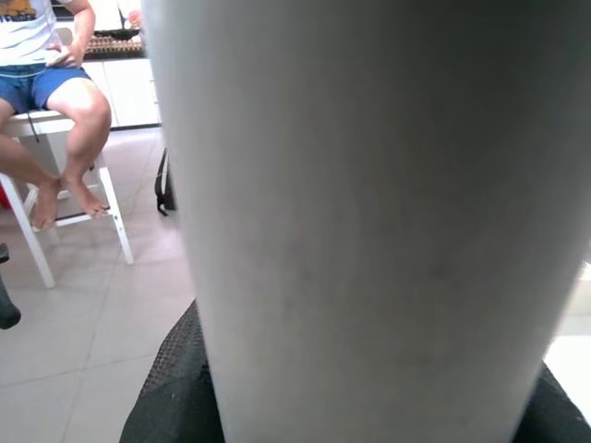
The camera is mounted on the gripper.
- Does the gap between the lens and the spot at (422, 338) exceed 0.08 m? (yes/no)
- No.
- Is the person at (46, 74) set back farther from the camera than the spot at (222, 426)? (yes/no)
- Yes.
- What is the distance between the camera and the spot at (54, 89) (meters)?
- 1.158 m.
